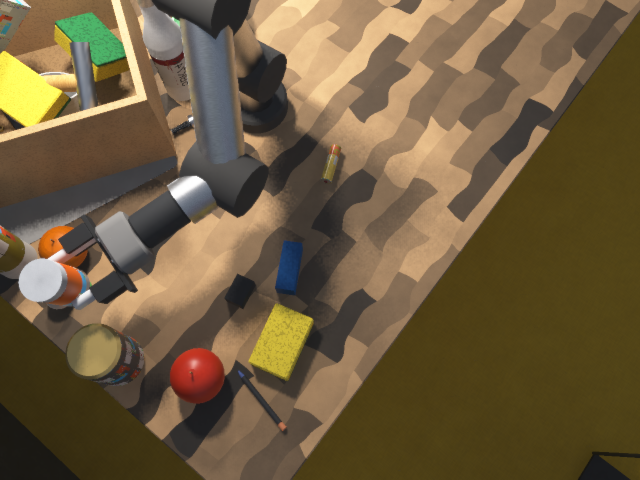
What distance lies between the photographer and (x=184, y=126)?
97.7cm

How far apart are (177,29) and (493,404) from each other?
49.91 inches

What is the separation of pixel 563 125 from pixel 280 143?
1.261m

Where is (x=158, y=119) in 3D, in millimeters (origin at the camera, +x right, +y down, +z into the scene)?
(-245, -183, 874)

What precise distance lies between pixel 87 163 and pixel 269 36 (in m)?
0.398

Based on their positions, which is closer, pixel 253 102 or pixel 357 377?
pixel 357 377

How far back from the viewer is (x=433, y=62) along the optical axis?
1.028 m

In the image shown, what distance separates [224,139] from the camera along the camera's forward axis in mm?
726

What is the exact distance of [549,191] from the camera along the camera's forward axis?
5.909 ft

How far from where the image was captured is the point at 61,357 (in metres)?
1.653

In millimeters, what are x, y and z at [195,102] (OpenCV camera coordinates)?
(-154, -171, 714)

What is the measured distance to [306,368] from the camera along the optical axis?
2.809ft

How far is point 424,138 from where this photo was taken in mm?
979

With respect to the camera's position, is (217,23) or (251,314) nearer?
(217,23)

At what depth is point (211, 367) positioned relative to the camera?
797 millimetres

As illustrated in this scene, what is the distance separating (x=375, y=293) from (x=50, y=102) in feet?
1.836

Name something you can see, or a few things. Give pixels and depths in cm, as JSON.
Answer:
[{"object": "bottle", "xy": [52, 282], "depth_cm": 69.3}, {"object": "battery", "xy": [331, 164], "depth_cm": 94.5}]

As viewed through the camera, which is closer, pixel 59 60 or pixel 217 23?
pixel 217 23
